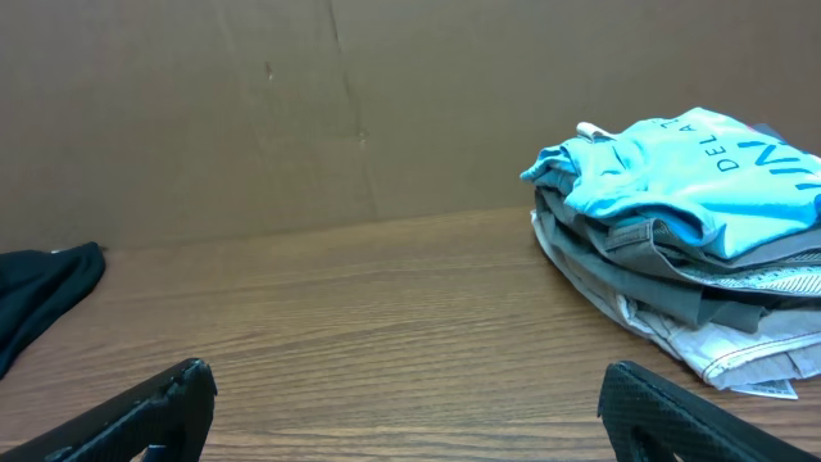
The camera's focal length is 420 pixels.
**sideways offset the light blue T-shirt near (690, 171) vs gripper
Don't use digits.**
right ten inches

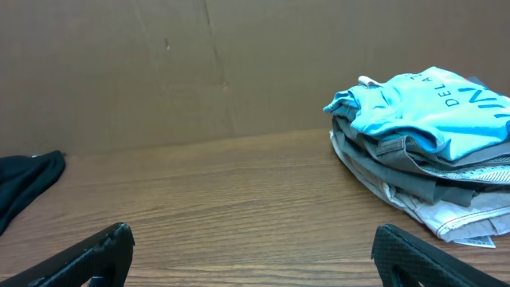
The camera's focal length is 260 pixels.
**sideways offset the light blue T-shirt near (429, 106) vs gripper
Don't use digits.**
right ten inches

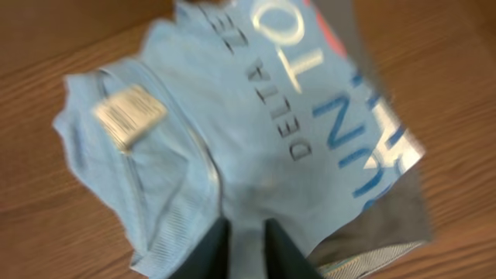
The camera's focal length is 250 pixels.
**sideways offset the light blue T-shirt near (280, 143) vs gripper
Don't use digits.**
right one inch

